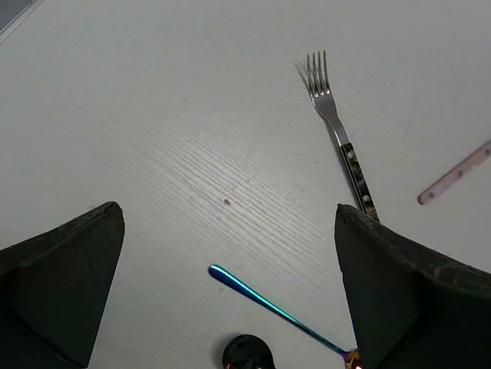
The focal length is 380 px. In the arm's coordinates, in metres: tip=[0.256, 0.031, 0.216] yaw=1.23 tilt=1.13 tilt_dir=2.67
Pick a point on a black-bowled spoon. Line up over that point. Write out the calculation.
Black-bowled spoon: at (246, 356)
Going straight down, the gripper lands at: (174, 238)
Error right in the picture ≈ 0.064 m
Error up in the picture ≈ -0.100 m
Picture right, in the arm's axes = (cos(yaw), sin(yaw)) = (cos(1.23), sin(1.23)) = (0.334, 0.942)
Picture up, in the arm's axes = (-sin(yaw), cos(yaw)) = (-0.942, 0.334)
Move = error right × picture right + error up × picture up = 0.064 × (0.334, 0.942) + (-0.100) × (-0.942, 0.334) = (0.116, 0.027) m
Target = tip + move = (0.256, 0.031) + (0.116, 0.027) = (0.372, 0.058) m
Distance to move = √(0.116² + 0.027²) = 0.119 m
Already lined up (within 0.02 m)? 0.119 ≥ 0.02, so no
